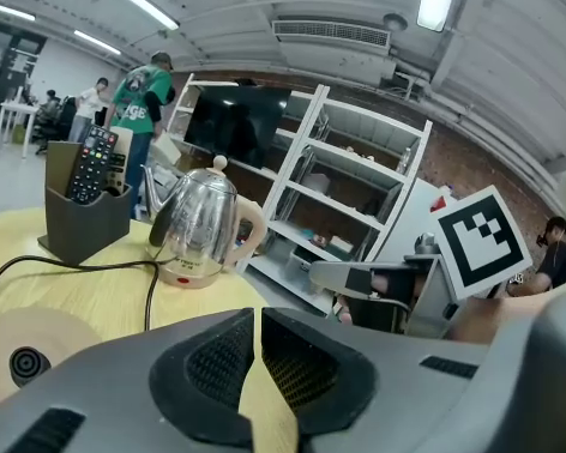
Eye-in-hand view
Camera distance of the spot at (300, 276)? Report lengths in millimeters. 1580 millimeters
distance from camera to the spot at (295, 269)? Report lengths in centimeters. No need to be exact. 158 centimeters
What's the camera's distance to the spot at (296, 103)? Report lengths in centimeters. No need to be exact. 172 centimeters
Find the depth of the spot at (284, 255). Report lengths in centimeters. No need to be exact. 228 centimeters
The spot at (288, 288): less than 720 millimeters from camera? No
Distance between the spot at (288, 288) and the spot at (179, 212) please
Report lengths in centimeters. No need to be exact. 151 centimeters
